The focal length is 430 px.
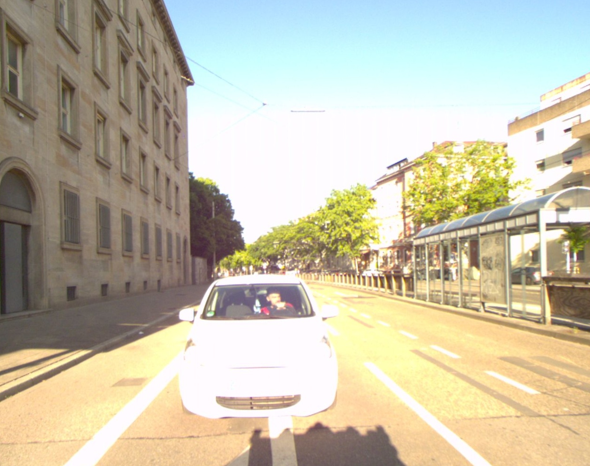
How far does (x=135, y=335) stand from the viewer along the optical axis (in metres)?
10.7

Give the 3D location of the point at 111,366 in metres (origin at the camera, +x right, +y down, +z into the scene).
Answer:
(-3.43, 2.47, 7.51)

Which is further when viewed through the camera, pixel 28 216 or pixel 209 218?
pixel 209 218

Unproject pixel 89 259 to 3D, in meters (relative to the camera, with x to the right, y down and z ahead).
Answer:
(-8.65, 1.11, 17.30)

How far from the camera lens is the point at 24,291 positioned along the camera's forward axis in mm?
13186

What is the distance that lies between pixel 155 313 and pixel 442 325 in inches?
394

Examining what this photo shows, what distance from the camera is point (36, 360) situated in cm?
739

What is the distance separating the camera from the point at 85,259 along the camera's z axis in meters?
17.0

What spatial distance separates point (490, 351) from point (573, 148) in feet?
124

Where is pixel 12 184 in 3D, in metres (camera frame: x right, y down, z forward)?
(-8.59, -1.46, 12.61)

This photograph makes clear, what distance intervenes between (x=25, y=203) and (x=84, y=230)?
391 centimetres

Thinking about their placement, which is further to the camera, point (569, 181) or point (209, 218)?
point (209, 218)

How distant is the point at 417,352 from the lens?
26.9 feet

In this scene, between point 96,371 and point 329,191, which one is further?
point 329,191

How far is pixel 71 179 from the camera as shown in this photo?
52.7 ft

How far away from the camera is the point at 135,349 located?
9.25 metres

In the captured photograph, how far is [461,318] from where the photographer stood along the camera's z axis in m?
12.7

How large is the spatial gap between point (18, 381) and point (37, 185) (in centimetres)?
933

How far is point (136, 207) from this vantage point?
24.1 m

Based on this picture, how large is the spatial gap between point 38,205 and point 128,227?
8.72m

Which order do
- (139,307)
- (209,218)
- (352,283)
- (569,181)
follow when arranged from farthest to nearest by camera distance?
(209,218) > (569,181) > (352,283) > (139,307)

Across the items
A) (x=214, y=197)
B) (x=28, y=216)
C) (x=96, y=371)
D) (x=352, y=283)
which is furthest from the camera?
(x=214, y=197)

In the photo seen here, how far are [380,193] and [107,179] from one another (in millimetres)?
56267
